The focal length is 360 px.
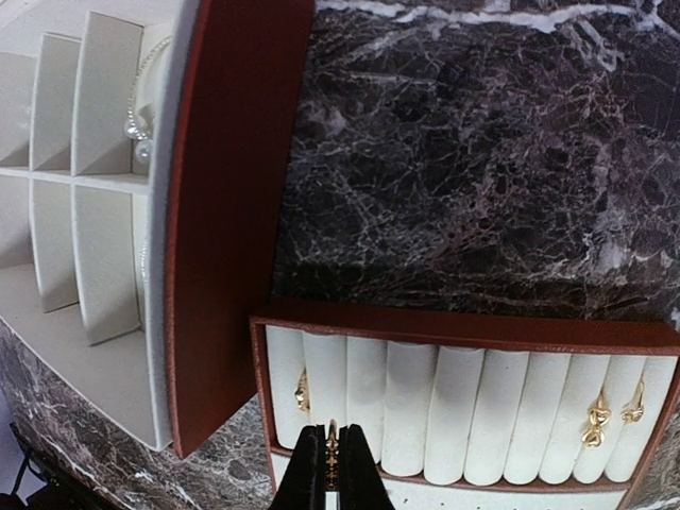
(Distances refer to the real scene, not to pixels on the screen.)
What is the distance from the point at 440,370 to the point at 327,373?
39 millimetres

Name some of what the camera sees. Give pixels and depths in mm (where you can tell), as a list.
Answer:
- ring tray (468, 328)
- cream rolls (456, 409): 106 mm

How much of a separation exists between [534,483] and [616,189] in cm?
10.8

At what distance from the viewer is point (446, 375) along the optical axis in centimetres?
10.5

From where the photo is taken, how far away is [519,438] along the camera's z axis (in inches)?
3.94

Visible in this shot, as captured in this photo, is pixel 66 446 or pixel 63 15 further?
pixel 66 446

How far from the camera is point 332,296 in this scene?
14.0 cm

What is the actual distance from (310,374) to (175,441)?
0.054 m

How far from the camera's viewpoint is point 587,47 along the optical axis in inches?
3.48

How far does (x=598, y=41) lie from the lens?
0.086 meters

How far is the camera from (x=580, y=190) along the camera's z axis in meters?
0.100

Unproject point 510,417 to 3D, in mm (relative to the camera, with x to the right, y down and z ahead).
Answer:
(58, 52, 100)

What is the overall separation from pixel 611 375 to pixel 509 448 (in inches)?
1.67

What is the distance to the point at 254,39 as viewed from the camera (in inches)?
3.76

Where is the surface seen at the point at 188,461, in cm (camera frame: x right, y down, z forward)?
(-9.2, 13.4, 19.9)

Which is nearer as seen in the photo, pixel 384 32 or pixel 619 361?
pixel 619 361

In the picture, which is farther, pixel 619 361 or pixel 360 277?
pixel 360 277

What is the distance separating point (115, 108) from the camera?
0.463ft
